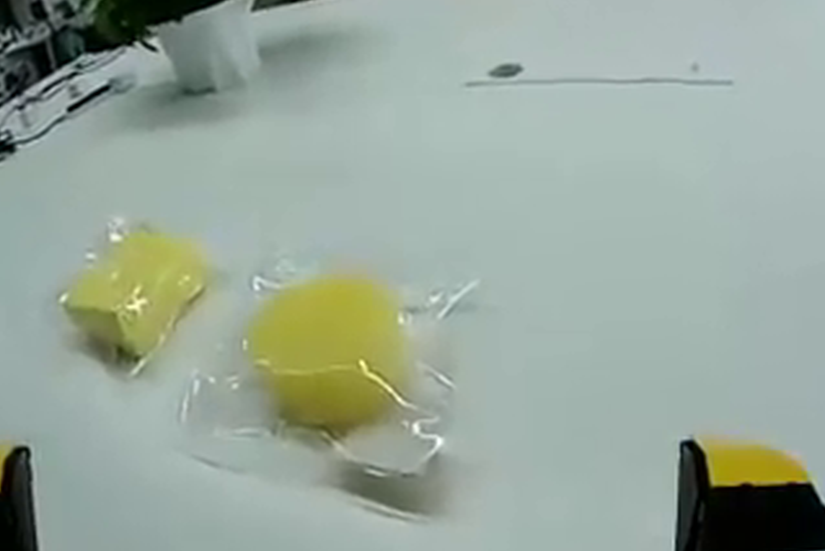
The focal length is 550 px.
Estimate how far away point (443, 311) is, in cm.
30.3
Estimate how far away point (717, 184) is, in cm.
32.1
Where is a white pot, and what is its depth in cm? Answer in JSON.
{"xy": [210, 47], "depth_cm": 75.2}
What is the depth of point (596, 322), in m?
0.264
